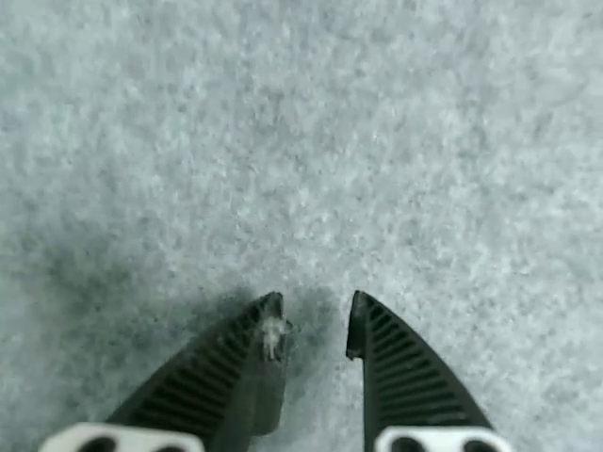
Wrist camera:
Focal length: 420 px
### Point [403, 150] is how far from the camera? A rough figure will do.
I'd say 5 in.

### Point [329, 349] is how far from the camera? A rough figure will do.
I'd say 6 in.

### Point [220, 288] is how far from the camera? A rough figure will do.
I'd say 6 in.

### Point [207, 415] is how far from the camera? A rough figure will do.
I'd say 3 in.

### Point [415, 101] is how far from the camera? A rough figure will do.
I'd say 5 in.

### Point [479, 197] is how far from the camera? A rough figure will do.
I'd say 5 in.

